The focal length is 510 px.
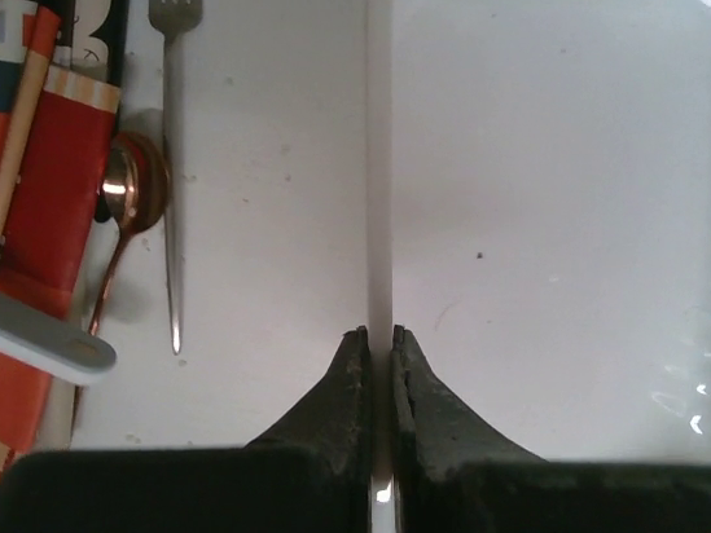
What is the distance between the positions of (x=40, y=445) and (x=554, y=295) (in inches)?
11.37

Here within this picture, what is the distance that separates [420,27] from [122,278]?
0.206m

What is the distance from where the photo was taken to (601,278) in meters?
0.268

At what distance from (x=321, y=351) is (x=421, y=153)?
0.119m

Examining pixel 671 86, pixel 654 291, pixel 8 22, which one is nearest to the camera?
pixel 8 22

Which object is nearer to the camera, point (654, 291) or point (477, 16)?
point (477, 16)

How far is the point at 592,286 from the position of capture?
268 mm

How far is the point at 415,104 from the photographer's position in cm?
25.2

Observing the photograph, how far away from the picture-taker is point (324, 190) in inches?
10.51

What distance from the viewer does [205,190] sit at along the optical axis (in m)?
0.269

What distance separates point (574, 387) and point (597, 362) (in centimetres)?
1.8

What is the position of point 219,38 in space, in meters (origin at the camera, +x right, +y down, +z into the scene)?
(-0.070, -0.117, 0.256)

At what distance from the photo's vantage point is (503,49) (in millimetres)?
248

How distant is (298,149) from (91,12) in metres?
0.120

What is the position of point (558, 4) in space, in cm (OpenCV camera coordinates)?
(9.9, -12.8, 24.4)

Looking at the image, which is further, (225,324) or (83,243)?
(225,324)

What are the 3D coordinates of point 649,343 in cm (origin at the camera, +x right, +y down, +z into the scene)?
(16.1, 4.2, 27.6)

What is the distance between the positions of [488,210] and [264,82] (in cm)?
13.3

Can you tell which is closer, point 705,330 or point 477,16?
point 477,16

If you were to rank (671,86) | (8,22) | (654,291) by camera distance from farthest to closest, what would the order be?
(654,291) > (671,86) > (8,22)

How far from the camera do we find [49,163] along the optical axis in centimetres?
25.0

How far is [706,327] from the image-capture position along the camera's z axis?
27.4cm

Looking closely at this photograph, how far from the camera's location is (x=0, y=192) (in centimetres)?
24.9
